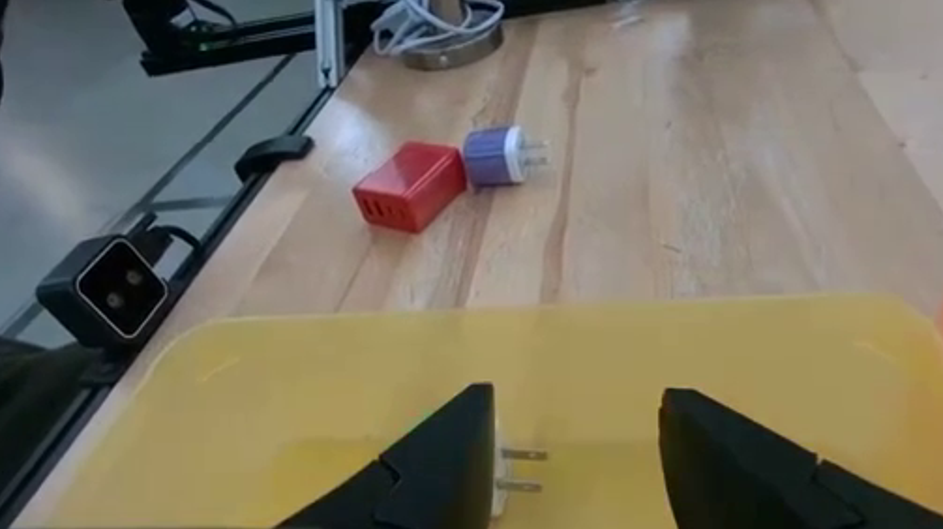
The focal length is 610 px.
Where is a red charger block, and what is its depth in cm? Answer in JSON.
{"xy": [407, 190], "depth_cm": 34.7}
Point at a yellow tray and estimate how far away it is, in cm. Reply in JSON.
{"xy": [274, 402], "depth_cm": 24.5}
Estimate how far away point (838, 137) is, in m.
0.351
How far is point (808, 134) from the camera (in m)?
0.360
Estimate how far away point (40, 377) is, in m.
0.608
